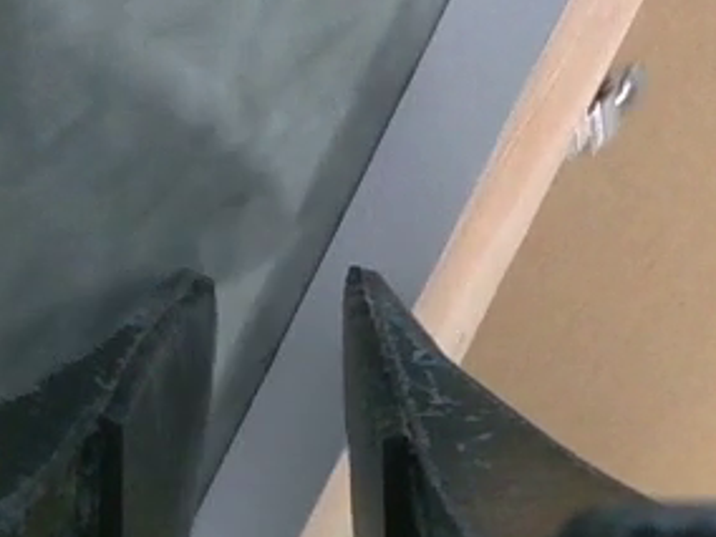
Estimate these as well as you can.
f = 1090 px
What distance is pixel 550,344 from the camera at? I need it in inches. No need to be exact. Format: JSON -> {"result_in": 8}
What distance is pixel 142,480 from the camera at? I need it in inches. No need to be exact. Format: JSON -> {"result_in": 4}
What distance is pixel 200,515 from the camera at? I need it in inches. No need to be exact. Format: JSON -> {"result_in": 7}
What distance is pixel 165,467 from the camera at? I need it in inches. No need to be exact. Format: JSON -> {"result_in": 5}
What distance is pixel 500,210 from the camera at? I need it in inches. No need to be exact. Format: JSON -> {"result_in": 7}
What distance is pixel 99,177 from the camera at? I need it in inches. No need to be exact. Format: JSON -> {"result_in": 5}
